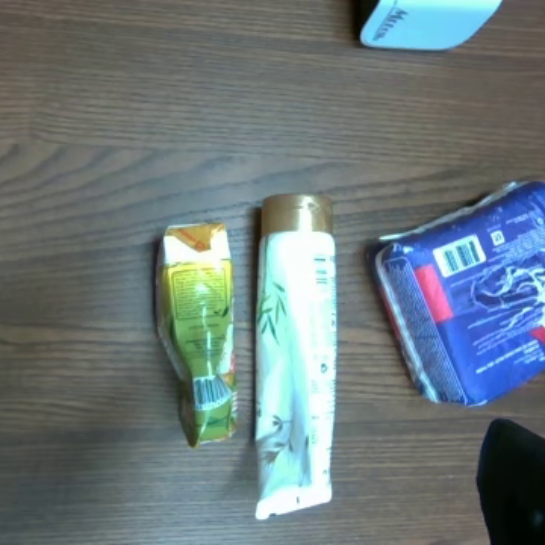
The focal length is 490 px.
[request] Does the tube seen at (297, 249) lie left or right of the jaws? Tell me briefly.
[reply] The tube seen at (297, 249) lies to the gripper's right.
[request] what's the forward distance to the tube seen at (297, 249) from the fingertips along the gripper's axis
Give it in cm. Use a full sentence.
[reply] The along-axis distance from the fingertips to the tube seen at (297, 249) works out to 21.3 cm.
